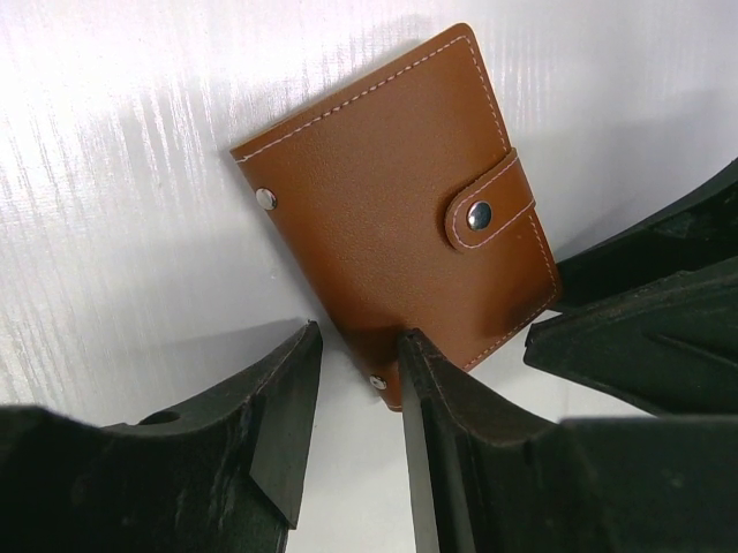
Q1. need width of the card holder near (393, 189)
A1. 7.9 cm.

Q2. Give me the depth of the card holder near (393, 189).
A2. 13.4 cm.

